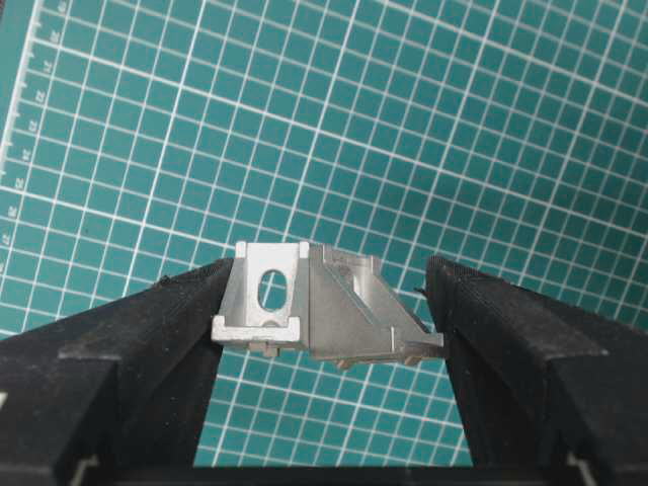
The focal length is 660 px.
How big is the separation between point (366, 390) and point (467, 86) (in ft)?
0.408

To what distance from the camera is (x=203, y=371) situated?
0.430 feet

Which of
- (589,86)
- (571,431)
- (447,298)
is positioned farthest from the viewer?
(589,86)

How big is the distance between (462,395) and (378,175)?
0.432 feet

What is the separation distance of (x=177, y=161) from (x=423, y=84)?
0.093 m

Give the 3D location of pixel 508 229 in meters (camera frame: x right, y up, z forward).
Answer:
(0.075, 0.009, 0.261)

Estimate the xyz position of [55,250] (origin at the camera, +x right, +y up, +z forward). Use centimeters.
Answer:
(-9.3, 0.1, 23.2)

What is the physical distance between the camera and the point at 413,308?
26.1 cm

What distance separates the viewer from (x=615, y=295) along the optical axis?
0.910 feet

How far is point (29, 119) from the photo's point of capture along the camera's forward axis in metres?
0.219

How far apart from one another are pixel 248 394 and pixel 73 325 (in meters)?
0.161

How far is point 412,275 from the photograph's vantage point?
0.258 meters

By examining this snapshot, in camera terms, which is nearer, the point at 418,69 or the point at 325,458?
the point at 418,69

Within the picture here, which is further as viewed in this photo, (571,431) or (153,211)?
(153,211)

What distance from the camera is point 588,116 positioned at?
0.837ft

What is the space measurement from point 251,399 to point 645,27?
209 millimetres

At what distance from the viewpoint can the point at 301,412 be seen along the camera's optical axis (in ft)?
0.864

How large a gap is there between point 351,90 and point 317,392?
0.117m

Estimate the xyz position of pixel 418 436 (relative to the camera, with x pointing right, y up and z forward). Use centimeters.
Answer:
(4.1, -7.7, 27.5)

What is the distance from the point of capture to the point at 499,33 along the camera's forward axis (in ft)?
0.792

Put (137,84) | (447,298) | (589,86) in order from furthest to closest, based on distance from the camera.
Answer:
(589,86) → (137,84) → (447,298)

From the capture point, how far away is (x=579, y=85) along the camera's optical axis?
0.825 ft
